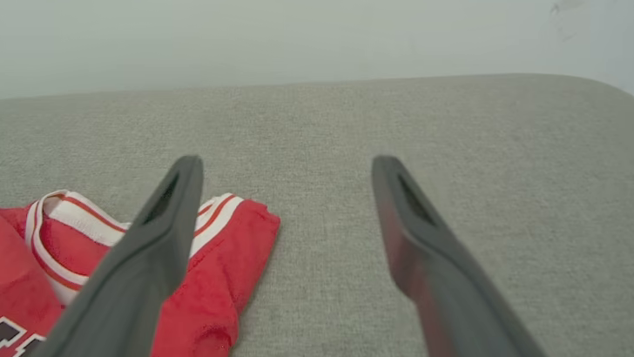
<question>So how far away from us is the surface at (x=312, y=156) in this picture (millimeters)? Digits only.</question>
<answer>339</answer>
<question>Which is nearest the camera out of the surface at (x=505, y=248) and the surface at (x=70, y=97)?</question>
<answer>surface at (x=505, y=248)</answer>
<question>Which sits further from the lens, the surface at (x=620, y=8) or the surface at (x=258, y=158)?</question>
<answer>surface at (x=620, y=8)</answer>
